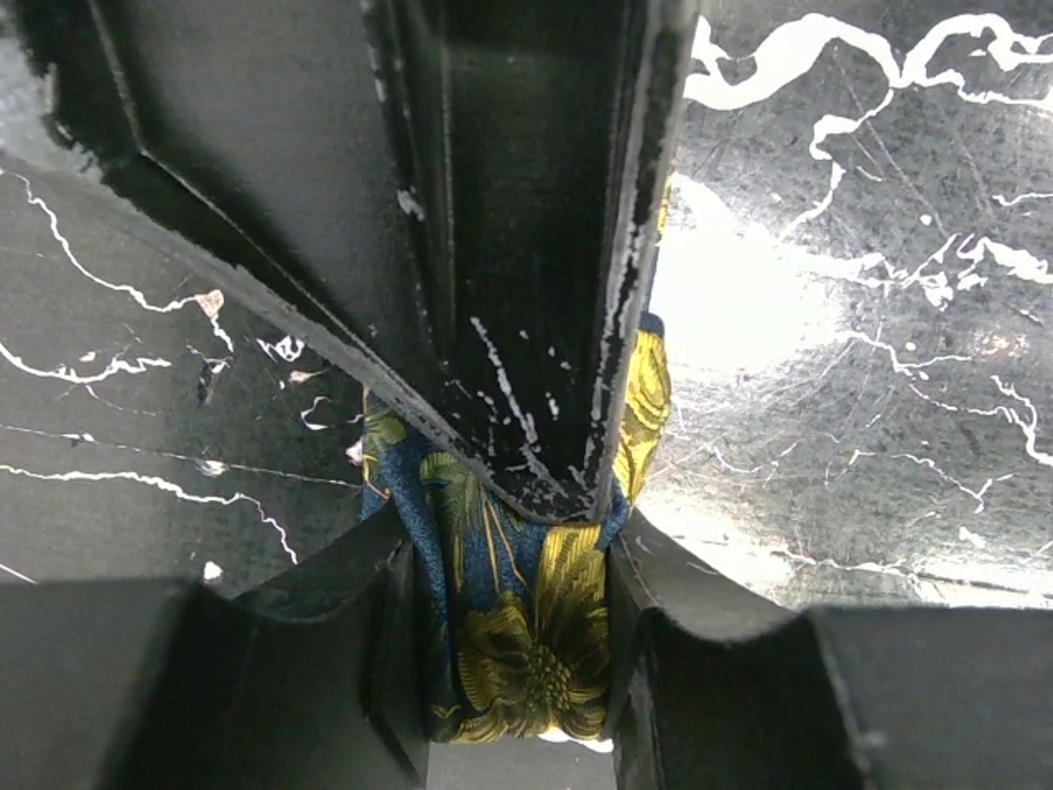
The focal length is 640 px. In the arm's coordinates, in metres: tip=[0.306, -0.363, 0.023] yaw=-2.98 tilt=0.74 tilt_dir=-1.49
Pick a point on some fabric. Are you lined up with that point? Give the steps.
Fabric: at (514, 588)
Spot straight below the gripper: (520, 484)
Error right in the image ~ -0.004 m
Error up in the image ~ -0.004 m
Image right, in the arm's axes = (cos(yaw), sin(yaw)) = (cos(-2.98), sin(-2.98)) = (-0.987, -0.161)
Image up, in the arm's axes = (-sin(yaw), cos(yaw)) = (0.161, -0.987)
Move = error right * image right + error up * image up = -0.004 * (-0.987, -0.161) + (-0.004) * (0.161, -0.987) = (0.003, 0.005) m
Target = tip + move = (0.306, -0.363) + (0.003, 0.005) = (0.309, -0.358) m
Length of the move = sqrt(0.003**2 + 0.005**2) = 0.006 m
Lined up (within 0.02 m)? 0.006 < 0.02, so yes
